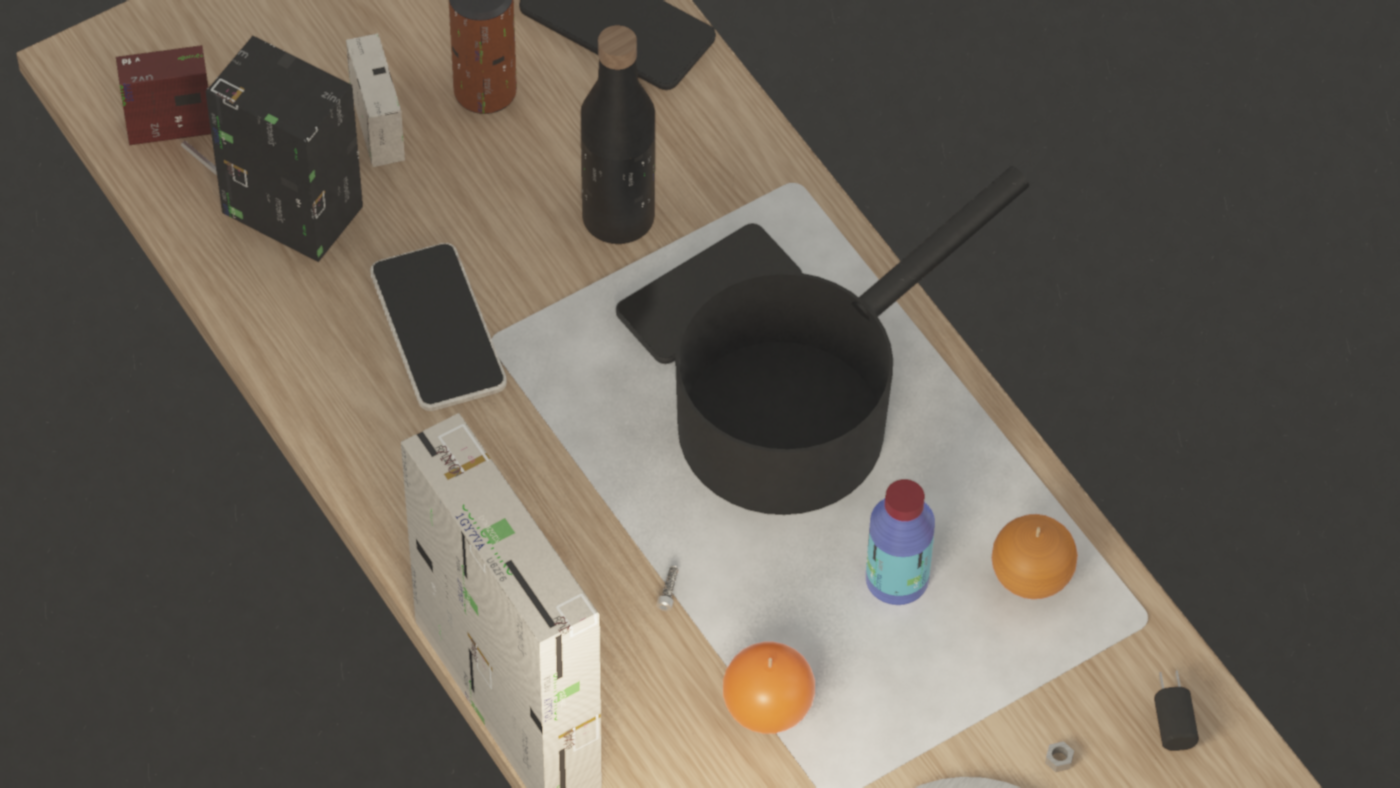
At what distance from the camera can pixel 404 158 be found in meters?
3.618

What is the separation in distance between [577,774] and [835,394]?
0.417m

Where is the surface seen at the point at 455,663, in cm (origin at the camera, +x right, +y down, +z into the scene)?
(-18.6, 20.5, 332.1)

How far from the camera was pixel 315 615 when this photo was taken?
14.579 ft

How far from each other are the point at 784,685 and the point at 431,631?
0.914 feet

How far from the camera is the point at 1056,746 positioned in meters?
3.313

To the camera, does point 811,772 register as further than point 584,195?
No

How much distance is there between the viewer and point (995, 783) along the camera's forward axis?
129.50 inches

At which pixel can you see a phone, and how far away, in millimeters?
[651, 22], 3694 millimeters

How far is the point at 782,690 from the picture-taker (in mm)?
3278

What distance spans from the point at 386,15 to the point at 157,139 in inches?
9.01

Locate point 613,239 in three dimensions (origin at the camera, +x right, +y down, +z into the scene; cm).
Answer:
(-7.1, -12.6, 357.2)

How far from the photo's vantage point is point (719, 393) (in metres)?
3.491

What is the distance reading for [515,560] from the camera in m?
3.107

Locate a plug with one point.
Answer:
(1176, 717)

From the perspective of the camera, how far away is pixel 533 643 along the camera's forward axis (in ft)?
10.119

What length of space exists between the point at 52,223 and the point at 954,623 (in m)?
1.642

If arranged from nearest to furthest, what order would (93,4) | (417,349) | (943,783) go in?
(943,783), (417,349), (93,4)

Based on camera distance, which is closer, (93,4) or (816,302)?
(816,302)
